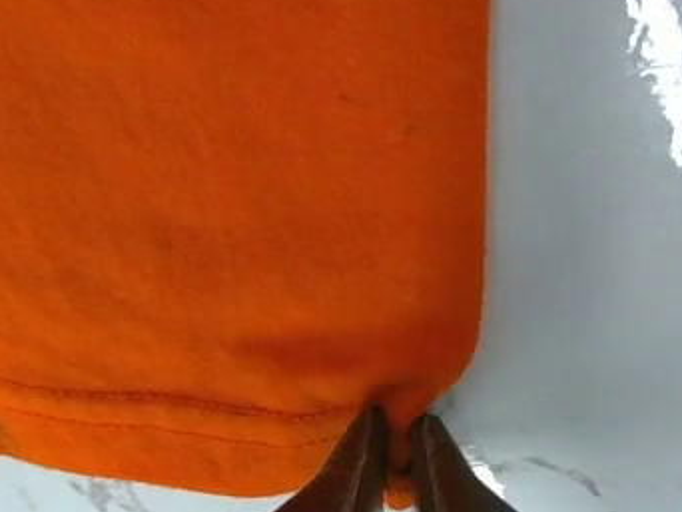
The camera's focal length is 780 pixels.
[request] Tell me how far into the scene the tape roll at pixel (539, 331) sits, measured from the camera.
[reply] This image doesn't seem to have a tape roll in it.
[request] Give the pixel coordinates of the orange hem.
[reply] (132, 142)
[request] depth of the spot at (523, 116)
[reply] Looks like 11.8 centimeters.
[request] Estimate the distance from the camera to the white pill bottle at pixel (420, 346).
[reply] This photo doesn't show any white pill bottle.
